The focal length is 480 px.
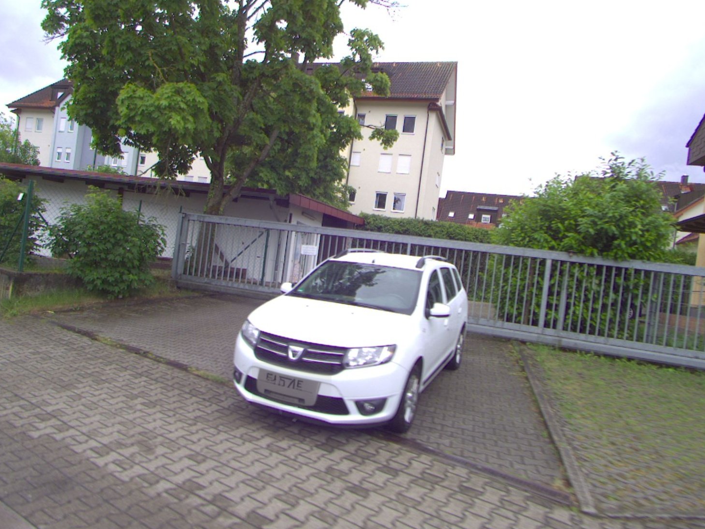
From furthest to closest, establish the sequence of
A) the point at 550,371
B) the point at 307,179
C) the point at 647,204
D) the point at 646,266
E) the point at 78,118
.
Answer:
1. the point at 307,179
2. the point at 78,118
3. the point at 647,204
4. the point at 646,266
5. the point at 550,371

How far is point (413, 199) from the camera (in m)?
34.8

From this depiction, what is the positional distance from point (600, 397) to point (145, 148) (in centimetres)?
1094

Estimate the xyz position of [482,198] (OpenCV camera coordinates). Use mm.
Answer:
(16720, -8205, 62372)

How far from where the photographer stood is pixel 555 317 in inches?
343

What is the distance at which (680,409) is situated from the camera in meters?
5.82

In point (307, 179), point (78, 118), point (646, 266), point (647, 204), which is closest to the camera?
point (646, 266)

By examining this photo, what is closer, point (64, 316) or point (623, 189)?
point (64, 316)

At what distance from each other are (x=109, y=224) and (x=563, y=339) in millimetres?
8248

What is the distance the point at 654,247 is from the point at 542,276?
183 centimetres

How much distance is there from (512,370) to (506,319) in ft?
10.2

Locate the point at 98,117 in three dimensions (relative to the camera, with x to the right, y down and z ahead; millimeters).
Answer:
(-5717, -3173, 10530)

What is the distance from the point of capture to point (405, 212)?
1373 inches

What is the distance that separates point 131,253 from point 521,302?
7448 millimetres

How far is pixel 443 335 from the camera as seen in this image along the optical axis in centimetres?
525

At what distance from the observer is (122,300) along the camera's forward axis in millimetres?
8969

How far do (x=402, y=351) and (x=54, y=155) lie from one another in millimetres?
52406

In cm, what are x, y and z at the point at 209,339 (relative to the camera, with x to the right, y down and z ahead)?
(-222, 111, 728)

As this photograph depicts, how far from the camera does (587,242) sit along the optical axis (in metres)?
8.64

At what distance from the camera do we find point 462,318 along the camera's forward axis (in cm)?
643

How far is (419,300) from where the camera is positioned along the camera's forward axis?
4793 millimetres

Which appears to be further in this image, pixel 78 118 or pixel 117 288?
pixel 78 118

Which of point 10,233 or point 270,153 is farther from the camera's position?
point 270,153
